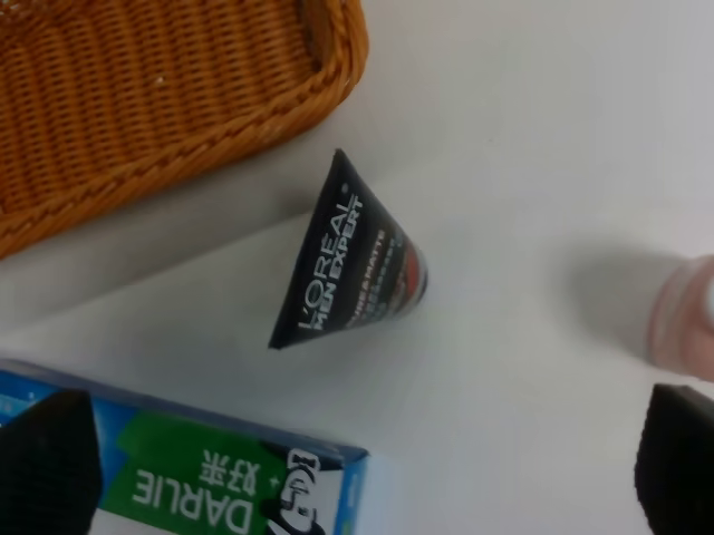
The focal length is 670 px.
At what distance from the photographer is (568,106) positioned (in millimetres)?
353

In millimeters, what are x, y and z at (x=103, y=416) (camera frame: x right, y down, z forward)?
(-135, 77, 364)

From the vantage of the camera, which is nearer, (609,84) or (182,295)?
(609,84)

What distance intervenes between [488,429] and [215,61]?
0.260m

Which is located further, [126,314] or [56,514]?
[126,314]

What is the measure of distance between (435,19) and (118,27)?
19.5 cm

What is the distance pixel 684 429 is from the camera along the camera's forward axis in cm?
11.1

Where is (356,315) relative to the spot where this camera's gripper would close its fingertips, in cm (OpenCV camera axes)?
(-0.4, -1.2, 17.3)

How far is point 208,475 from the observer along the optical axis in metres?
0.342

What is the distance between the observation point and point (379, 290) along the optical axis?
0.997 feet

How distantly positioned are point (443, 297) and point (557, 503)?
116 millimetres

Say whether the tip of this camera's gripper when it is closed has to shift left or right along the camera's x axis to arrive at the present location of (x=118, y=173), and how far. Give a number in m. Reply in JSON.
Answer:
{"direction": "left", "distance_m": 0.116}

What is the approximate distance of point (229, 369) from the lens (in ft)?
1.289

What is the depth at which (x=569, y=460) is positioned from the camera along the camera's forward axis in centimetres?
33.4

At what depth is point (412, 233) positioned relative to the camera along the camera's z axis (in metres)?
0.370

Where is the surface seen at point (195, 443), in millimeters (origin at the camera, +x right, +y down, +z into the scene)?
(-81, 87, 347)

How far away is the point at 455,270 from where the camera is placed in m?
0.361

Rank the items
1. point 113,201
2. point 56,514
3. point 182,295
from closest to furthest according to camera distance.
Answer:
point 56,514, point 113,201, point 182,295

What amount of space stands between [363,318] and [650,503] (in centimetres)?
18.6

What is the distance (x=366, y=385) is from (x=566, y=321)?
0.362 feet

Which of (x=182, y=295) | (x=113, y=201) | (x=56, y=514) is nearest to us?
(x=56, y=514)

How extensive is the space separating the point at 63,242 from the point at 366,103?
214 millimetres

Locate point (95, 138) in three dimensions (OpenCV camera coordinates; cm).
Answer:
(-15.8, -8.2, 41.5)

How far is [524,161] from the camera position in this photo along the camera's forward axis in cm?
35.7

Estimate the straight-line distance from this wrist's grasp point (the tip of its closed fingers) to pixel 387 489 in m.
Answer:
0.254

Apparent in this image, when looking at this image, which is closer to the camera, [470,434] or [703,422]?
[703,422]

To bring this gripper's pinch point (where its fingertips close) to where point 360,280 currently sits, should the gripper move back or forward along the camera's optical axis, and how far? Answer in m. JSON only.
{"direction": "forward", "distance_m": 0.166}
